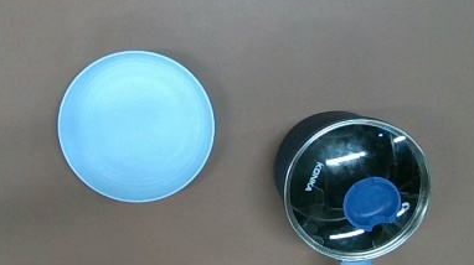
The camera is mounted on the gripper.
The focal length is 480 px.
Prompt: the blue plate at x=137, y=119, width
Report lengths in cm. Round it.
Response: 20

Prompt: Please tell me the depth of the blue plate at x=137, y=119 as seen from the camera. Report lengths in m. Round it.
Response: 0.63

